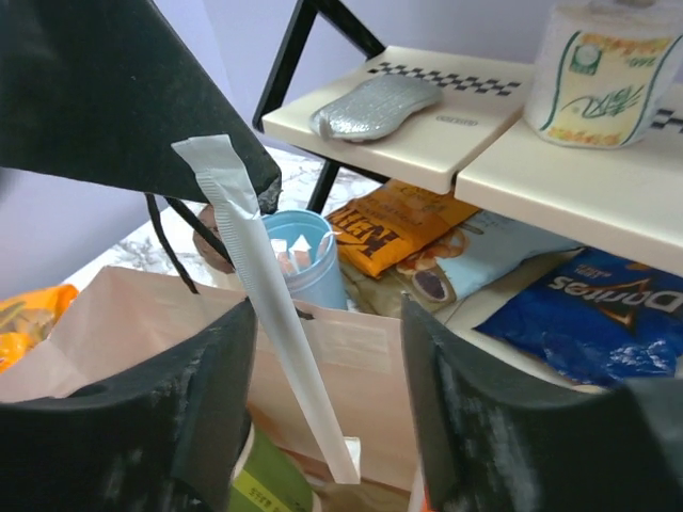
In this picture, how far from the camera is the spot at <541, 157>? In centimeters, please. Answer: ~33.8 cm
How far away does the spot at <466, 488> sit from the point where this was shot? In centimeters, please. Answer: ~7.3 cm
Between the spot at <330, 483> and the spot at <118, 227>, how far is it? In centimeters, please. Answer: ~60.7 cm
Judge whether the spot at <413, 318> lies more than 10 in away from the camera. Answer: no
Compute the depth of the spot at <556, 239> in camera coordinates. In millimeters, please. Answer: ~499 mm
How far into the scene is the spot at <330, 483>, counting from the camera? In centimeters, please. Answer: ~35.4 cm
